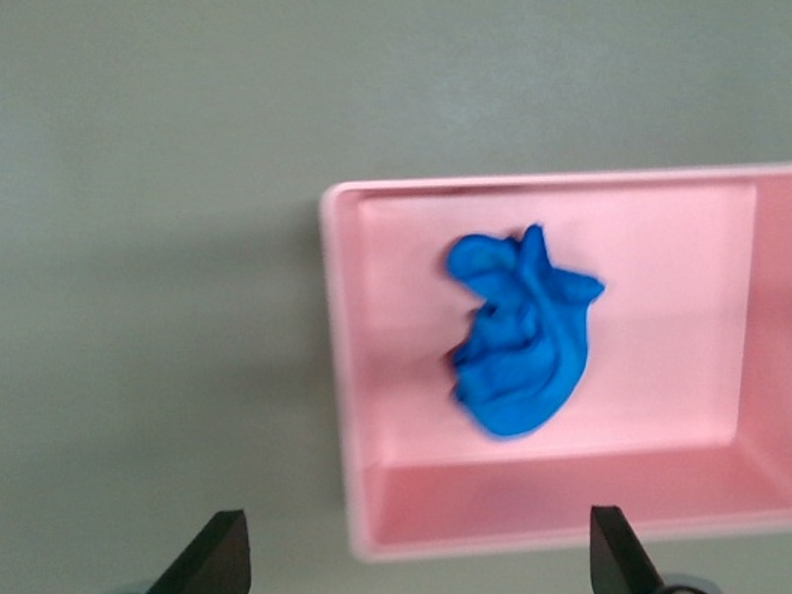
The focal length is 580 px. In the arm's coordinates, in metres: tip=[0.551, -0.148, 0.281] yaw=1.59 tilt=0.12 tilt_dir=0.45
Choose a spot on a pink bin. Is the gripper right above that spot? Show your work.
Pink bin: at (698, 421)
Spot straight below the gripper: (420, 302)
Gap right in the picture ≈ 0.228 m
Gap up in the picture ≈ -0.106 m
Picture right, in the arm's axes = (cos(yaw), sin(yaw)) = (cos(1.59), sin(1.59)) = (-0.019, 1.000)
Picture up, in the arm's axes = (-sin(yaw), cos(yaw)) = (-1.000, -0.019)
Move = gap right * picture right + gap up * picture up = 0.228 * (-0.019, 1.000) + (-0.106) * (-1.000, -0.019) = (0.102, 0.230) m
New position = tip + move = (0.551, -0.148) + (0.102, 0.230) = (0.653, 0.082) m
Distance to move = sqrt(0.102^2 + 0.230^2) = 0.252 m
Lined up (within 0.02 m)? 0.252 >= 0.02, so no
